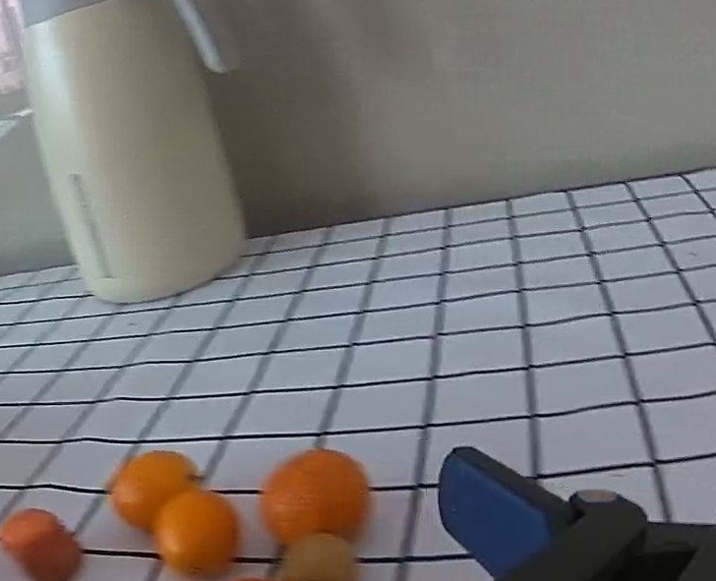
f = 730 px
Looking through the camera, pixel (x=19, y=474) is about 33.3 centimetres away.
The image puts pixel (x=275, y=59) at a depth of 56.5 centimetres.
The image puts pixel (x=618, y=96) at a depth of 53.4 centimetres.
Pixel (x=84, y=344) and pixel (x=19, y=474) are 14.6 centimetres apart.
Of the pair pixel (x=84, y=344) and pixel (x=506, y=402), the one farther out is pixel (x=84, y=344).
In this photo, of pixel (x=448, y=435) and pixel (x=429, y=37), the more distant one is pixel (x=429, y=37).
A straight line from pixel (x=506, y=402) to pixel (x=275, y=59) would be 36.2 centimetres long.
